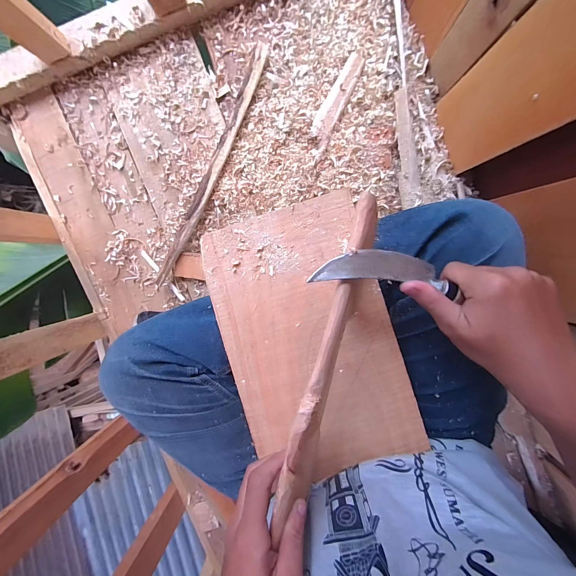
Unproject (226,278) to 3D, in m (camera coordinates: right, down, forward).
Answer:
(-0.076, -0.012, 0.349)

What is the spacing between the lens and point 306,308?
0.343 metres

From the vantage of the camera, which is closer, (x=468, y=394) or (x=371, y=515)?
(x=371, y=515)

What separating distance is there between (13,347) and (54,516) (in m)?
0.245

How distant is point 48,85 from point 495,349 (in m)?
0.736

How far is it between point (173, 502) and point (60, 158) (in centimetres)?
70.3

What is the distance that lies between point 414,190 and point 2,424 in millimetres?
1013

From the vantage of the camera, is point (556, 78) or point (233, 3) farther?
point (233, 3)

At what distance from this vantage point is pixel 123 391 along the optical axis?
332 mm

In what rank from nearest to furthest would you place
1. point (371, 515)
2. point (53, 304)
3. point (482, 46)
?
point (371, 515)
point (482, 46)
point (53, 304)

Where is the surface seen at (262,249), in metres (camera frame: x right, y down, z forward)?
(-0.031, -0.047, 0.344)

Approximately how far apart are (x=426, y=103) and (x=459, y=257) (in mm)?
301

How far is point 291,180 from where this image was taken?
49.3 cm

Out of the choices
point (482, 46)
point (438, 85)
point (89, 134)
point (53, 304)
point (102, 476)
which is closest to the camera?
point (482, 46)

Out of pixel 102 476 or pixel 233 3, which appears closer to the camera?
pixel 233 3

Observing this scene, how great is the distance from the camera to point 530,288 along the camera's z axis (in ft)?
0.688

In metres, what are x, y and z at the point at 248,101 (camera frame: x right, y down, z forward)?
(-0.065, -0.309, 0.468)

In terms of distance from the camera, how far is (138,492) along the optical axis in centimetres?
154.3

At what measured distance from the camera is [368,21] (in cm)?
44.3

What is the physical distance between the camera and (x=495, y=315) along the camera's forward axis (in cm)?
20.7

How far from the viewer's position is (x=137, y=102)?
48.5 centimetres

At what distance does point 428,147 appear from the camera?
45.1cm

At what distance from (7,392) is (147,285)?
45.0cm
